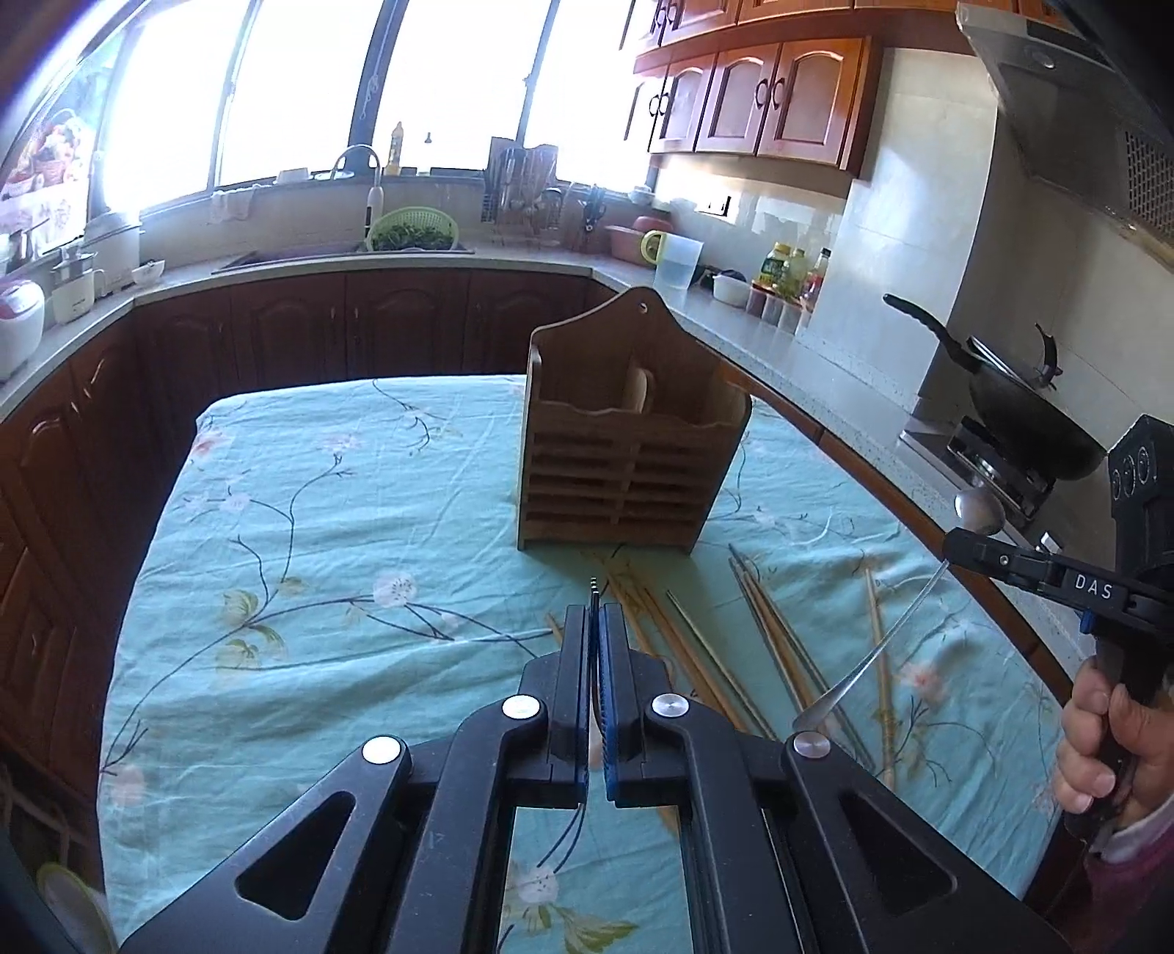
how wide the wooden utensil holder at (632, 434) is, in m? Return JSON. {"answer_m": 0.16}
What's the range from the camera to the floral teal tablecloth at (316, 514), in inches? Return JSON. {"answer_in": 14}
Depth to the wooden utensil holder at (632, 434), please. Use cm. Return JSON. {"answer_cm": 32}
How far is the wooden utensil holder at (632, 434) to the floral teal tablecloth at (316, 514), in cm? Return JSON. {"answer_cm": 27}
